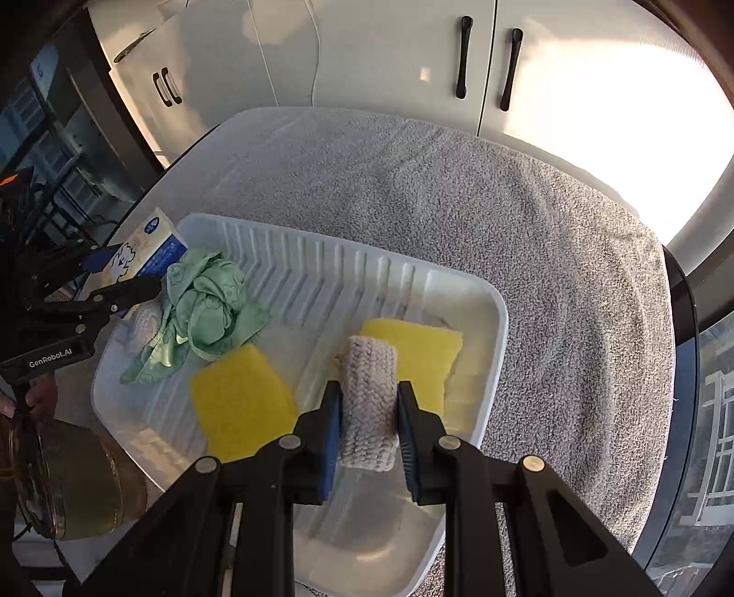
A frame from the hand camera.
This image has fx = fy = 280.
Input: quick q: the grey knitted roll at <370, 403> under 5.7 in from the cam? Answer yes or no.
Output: Yes
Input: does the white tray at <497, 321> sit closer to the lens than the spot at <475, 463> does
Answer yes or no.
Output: No
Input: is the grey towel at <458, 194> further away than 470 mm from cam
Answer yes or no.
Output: No
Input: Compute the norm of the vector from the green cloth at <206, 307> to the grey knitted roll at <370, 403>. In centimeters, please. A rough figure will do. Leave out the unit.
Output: 12
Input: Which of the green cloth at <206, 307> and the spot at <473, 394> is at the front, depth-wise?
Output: spot at <473, 394>
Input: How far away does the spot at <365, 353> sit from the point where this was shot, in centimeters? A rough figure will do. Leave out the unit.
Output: 12
